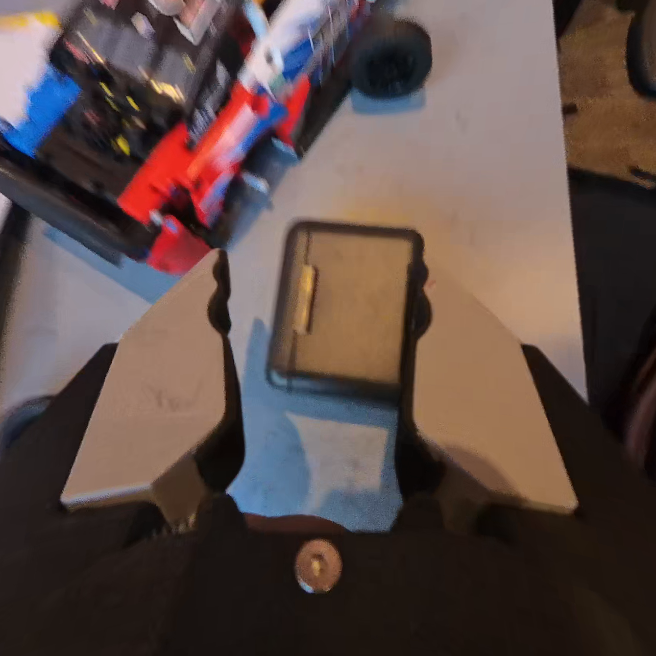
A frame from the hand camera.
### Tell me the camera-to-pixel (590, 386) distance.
The camera sees pixel (590, 386) at a depth of 27.5 centimetres.

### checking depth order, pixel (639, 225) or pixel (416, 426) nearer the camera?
For pixel (639, 225) versus pixel (416, 426), closer to the camera is pixel (416, 426).

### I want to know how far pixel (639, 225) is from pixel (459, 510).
distance from pixel (639, 225) to pixel (459, 510) is roughly 30.8 centimetres

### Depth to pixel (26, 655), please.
The distance between the lens and pixel (26, 655) is 4.6 centimetres.

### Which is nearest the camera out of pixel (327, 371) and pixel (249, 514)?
The nearer to the camera, of pixel (327, 371) and pixel (249, 514), is pixel (327, 371).

